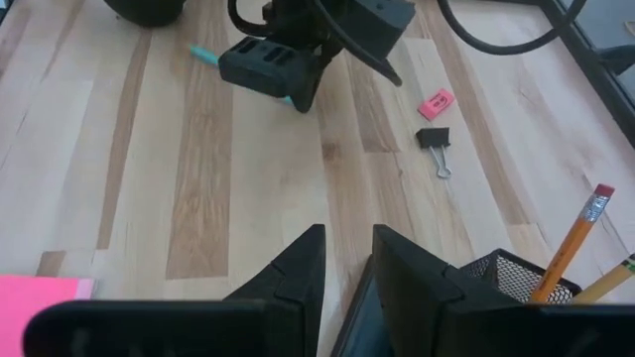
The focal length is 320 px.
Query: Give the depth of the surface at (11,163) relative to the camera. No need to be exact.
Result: About 26 cm from the camera.
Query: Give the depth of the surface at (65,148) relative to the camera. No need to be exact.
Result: About 28 cm from the camera.
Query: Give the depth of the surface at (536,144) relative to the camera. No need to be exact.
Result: About 38 cm from the camera.
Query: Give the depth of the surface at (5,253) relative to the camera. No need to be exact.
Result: About 23 cm from the camera.
